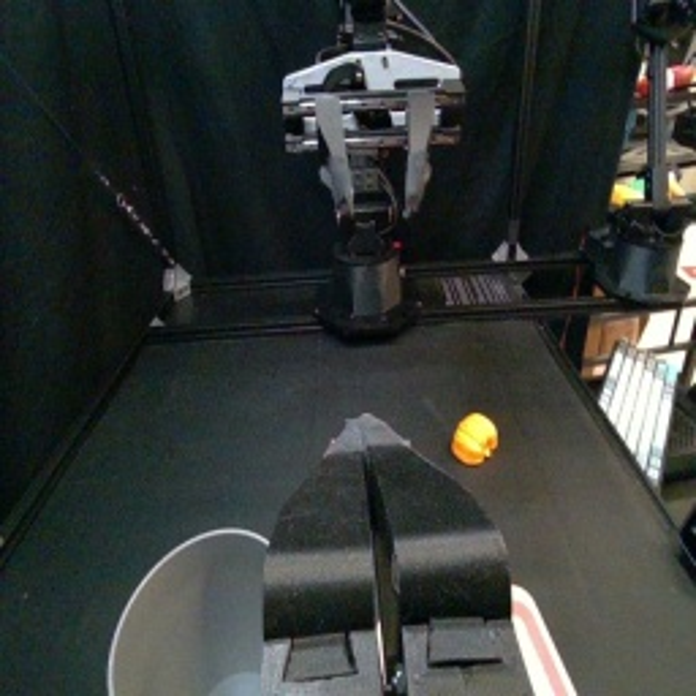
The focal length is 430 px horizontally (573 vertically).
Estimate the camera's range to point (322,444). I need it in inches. 22.8 inches
